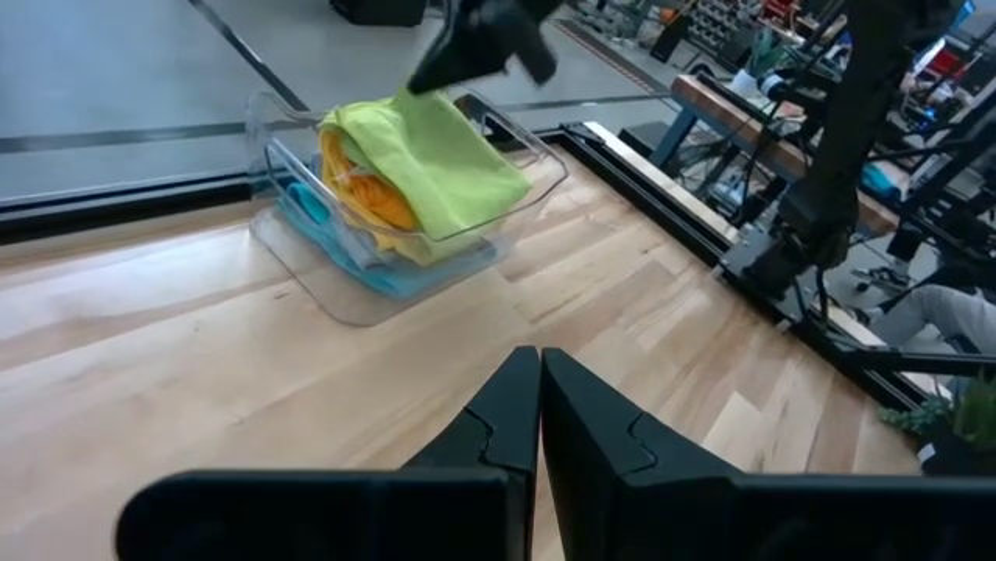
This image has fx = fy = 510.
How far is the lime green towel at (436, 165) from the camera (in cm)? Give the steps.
Physical size ~ 14.2 cm
Endpoints: (372, 101), (489, 219)
Apparent size = sqrt((489 - 372)**2 + (219 - 101)**2) = 166 px
Depth = focal length * physical size / apparent size = 510 * 14.2 / 166 = 43.6 cm
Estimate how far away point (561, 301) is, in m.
0.508
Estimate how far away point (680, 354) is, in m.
0.525
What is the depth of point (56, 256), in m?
0.324
